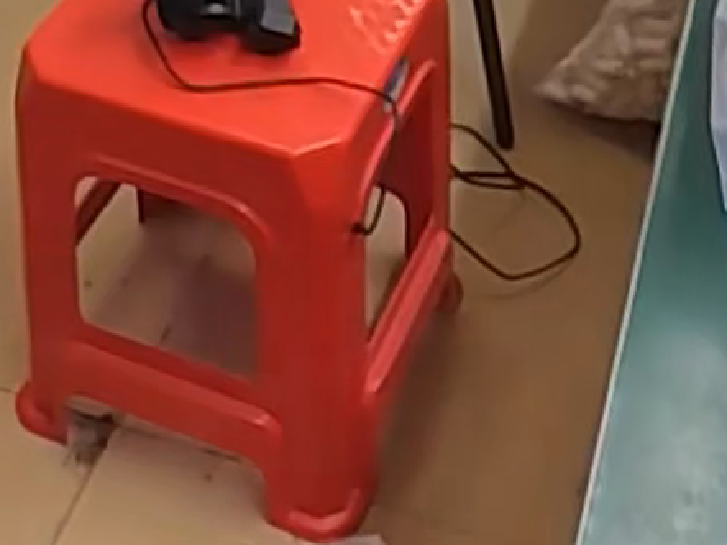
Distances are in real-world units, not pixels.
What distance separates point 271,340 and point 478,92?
73.0 centimetres

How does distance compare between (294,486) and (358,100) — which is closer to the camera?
(358,100)

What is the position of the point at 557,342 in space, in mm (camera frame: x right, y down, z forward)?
(219, 80, 1424)

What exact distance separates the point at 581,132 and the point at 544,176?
0.328 ft

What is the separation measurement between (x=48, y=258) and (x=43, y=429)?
0.867 feet

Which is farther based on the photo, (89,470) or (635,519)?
(89,470)

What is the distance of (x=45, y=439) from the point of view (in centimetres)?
129.9

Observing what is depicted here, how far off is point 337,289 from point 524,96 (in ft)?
2.406

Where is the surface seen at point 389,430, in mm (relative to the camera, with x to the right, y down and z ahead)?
(28, 174, 1355)

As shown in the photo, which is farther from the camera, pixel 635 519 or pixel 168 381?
pixel 168 381

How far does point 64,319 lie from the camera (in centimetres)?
115.6

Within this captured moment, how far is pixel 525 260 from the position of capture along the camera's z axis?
151.0cm

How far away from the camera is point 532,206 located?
1.566m

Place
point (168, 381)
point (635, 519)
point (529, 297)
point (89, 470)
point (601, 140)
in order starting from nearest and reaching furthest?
point (635, 519), point (168, 381), point (89, 470), point (529, 297), point (601, 140)

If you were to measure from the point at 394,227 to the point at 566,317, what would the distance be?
0.228 m

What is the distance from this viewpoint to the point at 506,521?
126.4cm

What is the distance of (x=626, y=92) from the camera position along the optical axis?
63.43 inches

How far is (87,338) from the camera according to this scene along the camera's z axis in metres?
1.169

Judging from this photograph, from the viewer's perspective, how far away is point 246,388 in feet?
3.743

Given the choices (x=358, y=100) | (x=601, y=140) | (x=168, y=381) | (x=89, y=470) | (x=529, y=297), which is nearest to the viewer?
(x=358, y=100)

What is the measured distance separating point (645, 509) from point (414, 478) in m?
0.865

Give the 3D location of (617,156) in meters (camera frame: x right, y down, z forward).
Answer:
(0.332, -0.151, 1.654)

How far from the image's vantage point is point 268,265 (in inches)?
41.55
